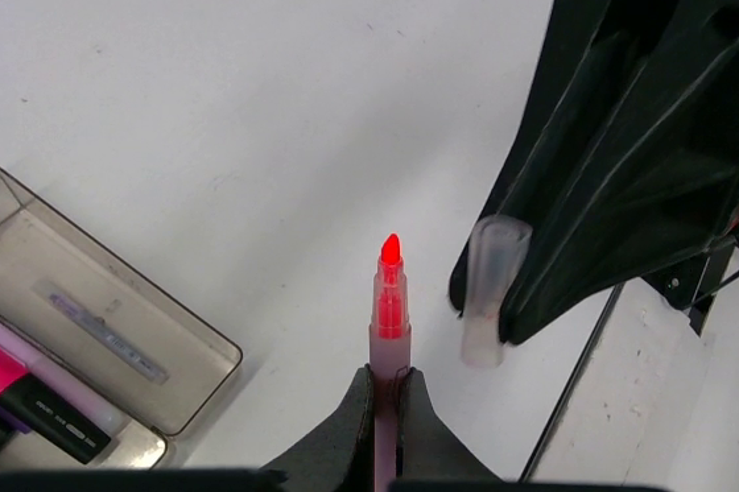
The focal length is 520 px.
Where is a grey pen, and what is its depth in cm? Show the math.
Position in the image: (107, 337)
Endpoints: (41, 283), (164, 379)
Span in the image = √((164 - 41)² + (379 - 283)²) = 156 px
True span ≈ 12.1 cm
Depth = focal length × true span / span in the image = 520 × 12.1 / 156 = 40.3 cm
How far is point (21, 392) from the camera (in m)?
0.349
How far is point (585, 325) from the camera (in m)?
0.559
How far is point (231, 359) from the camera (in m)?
0.431
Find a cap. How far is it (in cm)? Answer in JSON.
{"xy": [484, 293], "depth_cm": 12.4}
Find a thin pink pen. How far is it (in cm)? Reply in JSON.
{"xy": [387, 317], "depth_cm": 12.5}
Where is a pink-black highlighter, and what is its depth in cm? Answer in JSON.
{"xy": [45, 399], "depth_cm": 35.5}
